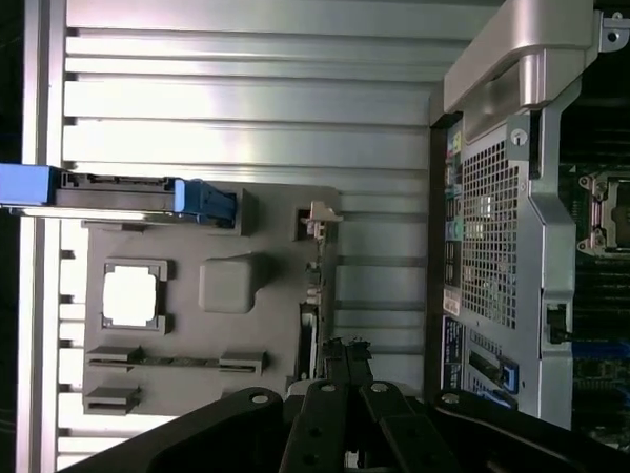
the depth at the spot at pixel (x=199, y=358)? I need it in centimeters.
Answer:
Roughly 35.8 centimeters from the viewpoint.
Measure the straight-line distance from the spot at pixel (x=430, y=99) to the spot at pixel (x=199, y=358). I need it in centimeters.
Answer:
Around 29.9 centimeters, point to point.
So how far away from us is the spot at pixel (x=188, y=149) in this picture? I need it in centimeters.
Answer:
The camera is 37.2 centimeters from the spot at pixel (x=188, y=149).
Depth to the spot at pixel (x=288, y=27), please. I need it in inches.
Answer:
Roughly 14.6 inches from the viewpoint.
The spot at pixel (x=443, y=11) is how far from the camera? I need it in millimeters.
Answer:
Around 368 millimeters.
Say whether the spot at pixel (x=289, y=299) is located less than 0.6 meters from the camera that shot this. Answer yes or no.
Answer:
Yes.
